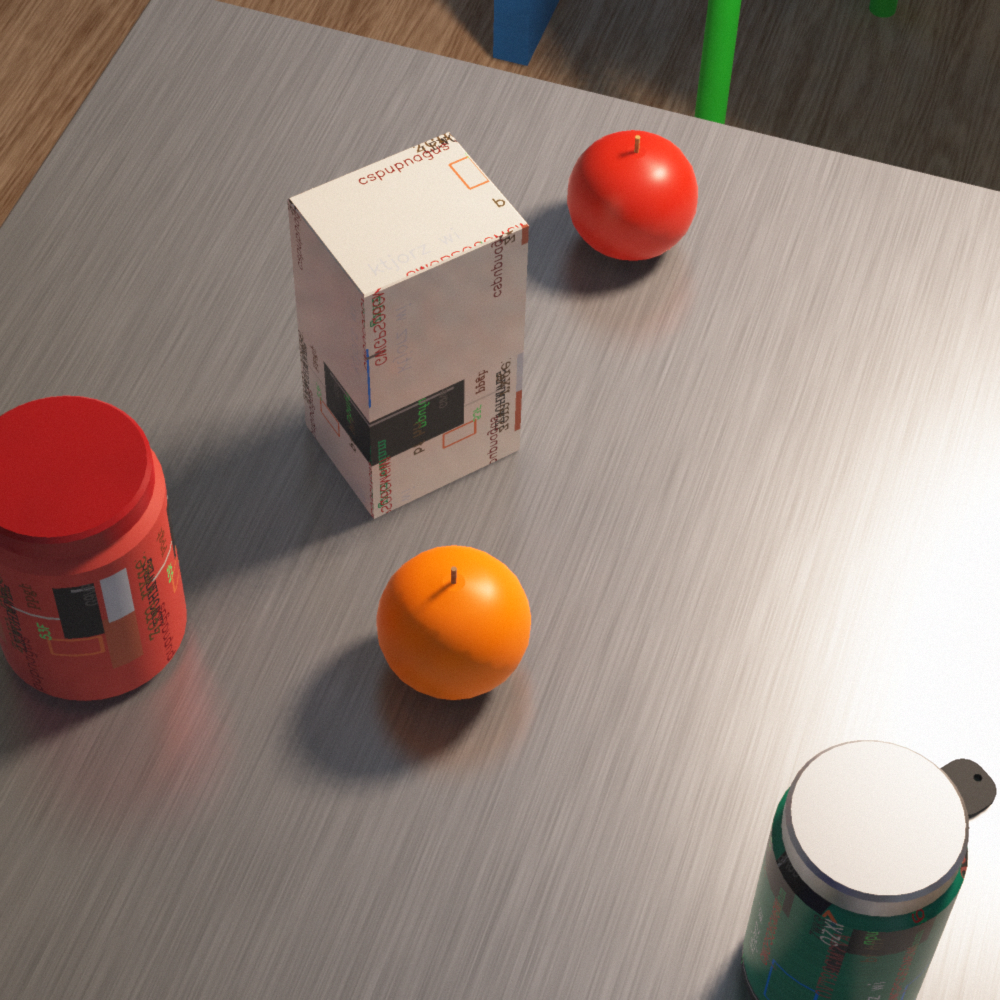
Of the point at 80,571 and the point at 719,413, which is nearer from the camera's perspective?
the point at 80,571

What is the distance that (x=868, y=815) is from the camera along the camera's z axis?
817mm

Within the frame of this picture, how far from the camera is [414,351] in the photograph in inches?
38.69

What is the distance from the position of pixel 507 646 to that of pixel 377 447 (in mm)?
120

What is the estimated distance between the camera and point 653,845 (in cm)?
95.9

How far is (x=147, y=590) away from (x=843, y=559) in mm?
333

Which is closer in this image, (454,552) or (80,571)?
(80,571)

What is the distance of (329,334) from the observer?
3.279 feet

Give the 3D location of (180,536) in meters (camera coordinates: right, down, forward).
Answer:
(-0.153, 0.018, 1.055)

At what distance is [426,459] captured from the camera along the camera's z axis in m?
1.050

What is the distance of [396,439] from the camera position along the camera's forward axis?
3.360ft

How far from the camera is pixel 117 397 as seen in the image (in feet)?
3.627

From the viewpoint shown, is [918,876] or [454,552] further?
[454,552]

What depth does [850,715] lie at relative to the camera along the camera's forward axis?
3.284 ft

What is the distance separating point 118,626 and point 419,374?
0.578ft

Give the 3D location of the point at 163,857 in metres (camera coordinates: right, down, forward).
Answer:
(-0.146, 0.155, 0.951)

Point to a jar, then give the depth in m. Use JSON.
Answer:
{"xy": [85, 551], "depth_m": 0.910}

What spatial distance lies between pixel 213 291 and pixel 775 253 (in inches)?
11.75
